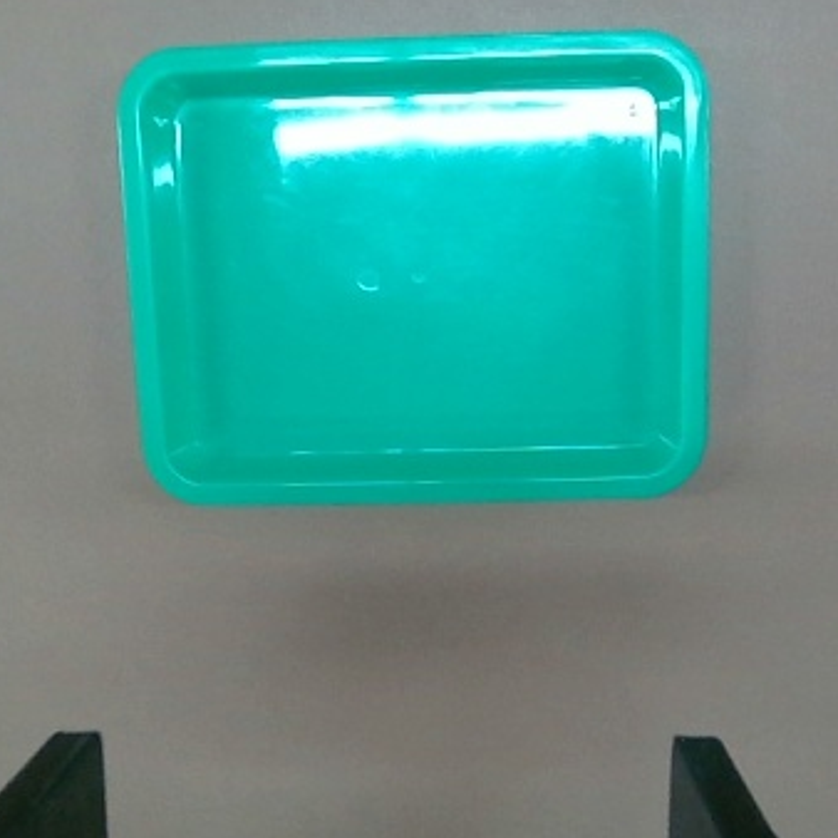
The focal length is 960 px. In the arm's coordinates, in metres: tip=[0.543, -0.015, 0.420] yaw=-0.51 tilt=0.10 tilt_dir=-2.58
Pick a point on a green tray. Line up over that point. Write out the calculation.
Green tray: pixel (422, 259)
Going straight down, the gripper lands at: (467, 376)
Offset right in the picture: about -0.026 m
Offset up in the picture: about 0.071 m
Picture right, in the arm's axes = (cos(yaw), sin(yaw)) = (cos(-0.51), sin(-0.51)) = (0.873, -0.488)
Picture up, in the arm's axes = (-sin(yaw), cos(yaw)) = (0.488, 0.873)
Move = offset right * picture right + offset up * picture up = -0.026 * (0.873, -0.488) + 0.071 * (0.488, 0.873) = (0.012, 0.075) m
New position = tip + move = (0.543, -0.015) + (0.012, 0.075) = (0.555, 0.060) m
Distance to move = sqrt(0.012^2 + 0.075^2) = 0.076 m
Lined up before moving (within 0.02 m)? 0.076 >= 0.02, so no
